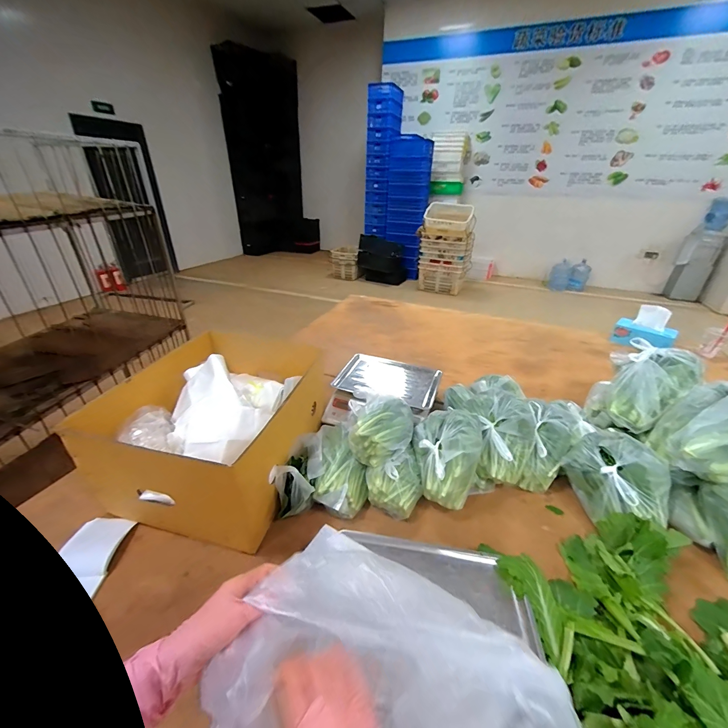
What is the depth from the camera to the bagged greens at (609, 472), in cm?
77.0
